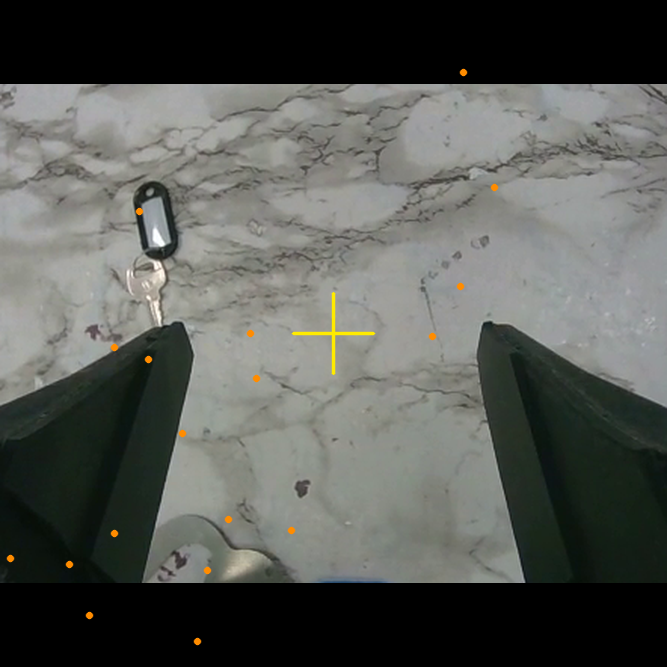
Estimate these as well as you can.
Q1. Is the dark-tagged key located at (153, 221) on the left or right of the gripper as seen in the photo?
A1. left

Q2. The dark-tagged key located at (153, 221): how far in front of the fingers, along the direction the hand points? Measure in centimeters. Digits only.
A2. 16.0

